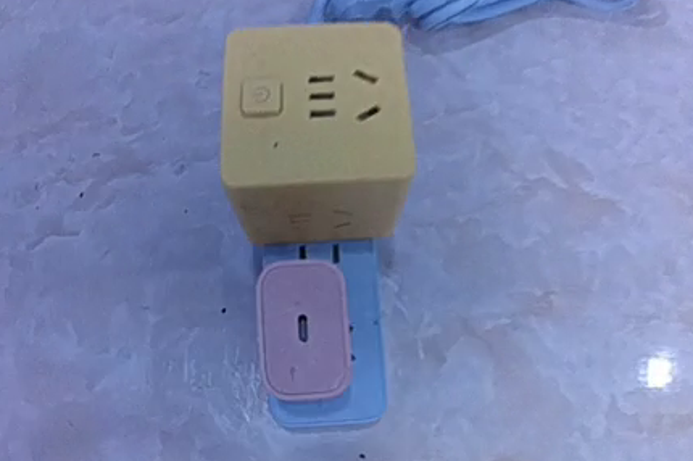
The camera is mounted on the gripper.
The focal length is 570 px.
Q: Grasp planning: width of the yellow cube socket in millimetres? Use a full sentence.
A: The physical width of the yellow cube socket comes out to 57 millimetres.
Q: Next: the yellow cube socket or the light-blue power strip, which is closer to the camera? Use a full sentence.
A: In the comparison between the yellow cube socket and the light-blue power strip, the closer to the camera is the yellow cube socket.
Q: Estimate, in the real 3D scene, the distance from the yellow cube socket at x=318, y=160 to the light-blue power strip at x=347, y=415. I need it in millimetres. Use a full sentence.
A: The distance separating the yellow cube socket at x=318, y=160 and the light-blue power strip at x=347, y=415 is roughly 95 millimetres.
